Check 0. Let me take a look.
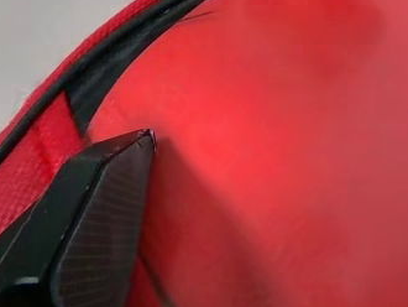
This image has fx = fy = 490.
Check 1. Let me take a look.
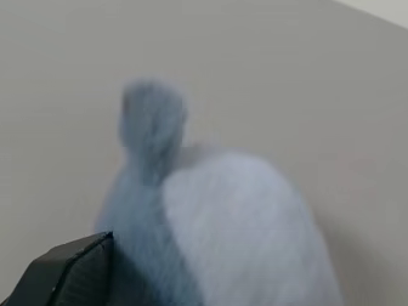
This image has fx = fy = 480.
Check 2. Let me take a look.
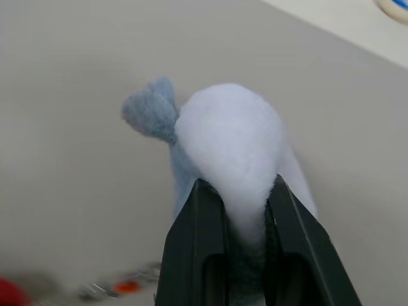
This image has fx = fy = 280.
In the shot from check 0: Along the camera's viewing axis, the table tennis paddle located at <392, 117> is 0.101 m out.
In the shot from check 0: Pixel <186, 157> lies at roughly 0.103 m from the camera.
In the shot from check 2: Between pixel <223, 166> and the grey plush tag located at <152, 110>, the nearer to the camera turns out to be pixel <223, 166>.
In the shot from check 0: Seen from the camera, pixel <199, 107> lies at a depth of 0.106 m.
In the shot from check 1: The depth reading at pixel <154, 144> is 0.103 m.
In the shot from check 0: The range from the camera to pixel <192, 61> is 0.108 m.
